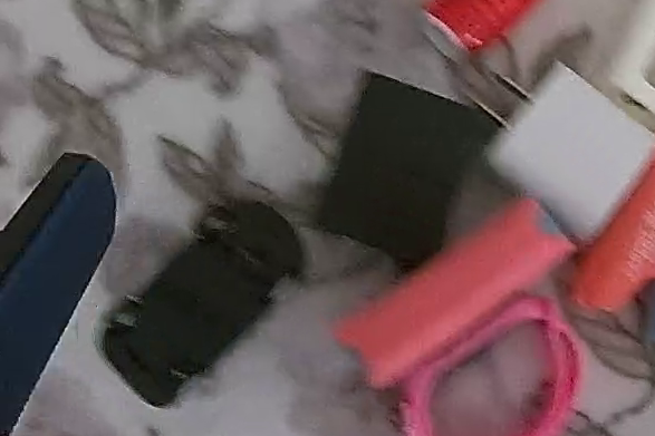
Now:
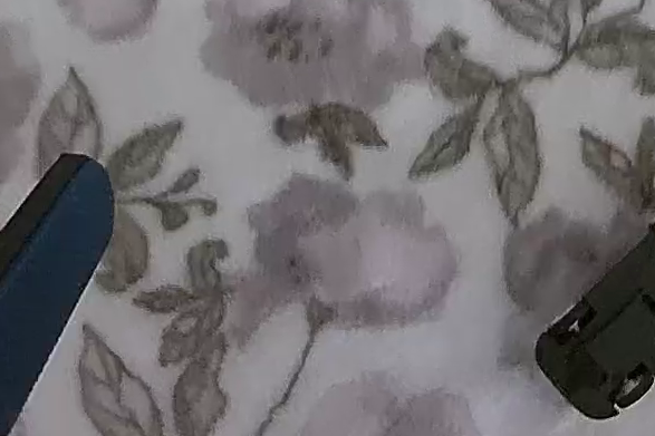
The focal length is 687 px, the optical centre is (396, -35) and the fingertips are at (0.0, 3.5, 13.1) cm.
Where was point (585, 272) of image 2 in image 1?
[170, 268]
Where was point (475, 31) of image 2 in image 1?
[69, 55]
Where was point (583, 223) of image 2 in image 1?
[162, 222]
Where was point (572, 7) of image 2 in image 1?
[152, 20]
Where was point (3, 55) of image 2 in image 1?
out of view
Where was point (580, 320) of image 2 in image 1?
[135, 315]
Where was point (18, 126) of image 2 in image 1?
out of view
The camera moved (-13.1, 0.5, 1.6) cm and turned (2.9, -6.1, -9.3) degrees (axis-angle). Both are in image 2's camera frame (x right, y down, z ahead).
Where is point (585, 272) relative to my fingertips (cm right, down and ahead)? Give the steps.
In image 1: (170, 268)
Lens distortion: too large to triangulate
Depth by eye ~ 19.6 cm
Right of the camera ~ 6.0 cm
Down from the camera ~ 9.7 cm
From the fingertips = (right, down, depth) - fingertips = (6.0, 9.7, 19.6) - (0.0, 3.5, 13.1) = (6.0, 6.2, 6.5) cm
Would the fingertips close on that exact spot? no
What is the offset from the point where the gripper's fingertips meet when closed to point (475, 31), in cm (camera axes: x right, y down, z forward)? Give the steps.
In image 1: (69, 55)
Lens distortion: too large to triangulate
Depth by eye ~ 23.6 cm
Right of the camera = (x - centre x) * depth / focal length = (475 - 396) * 23.6 / 687 = 2.7 cm
Down from the camera = (y - centre y) * depth / focal length = (31 - (-35)) * 23.6 / 687 = 2.3 cm
From the fingertips = (right, down, depth) - fingertips = (2.7, 2.3, 23.6) - (0.0, 3.5, 13.1) = (2.7, -1.2, 10.5) cm
Would the fingertips close on that exact spot? no
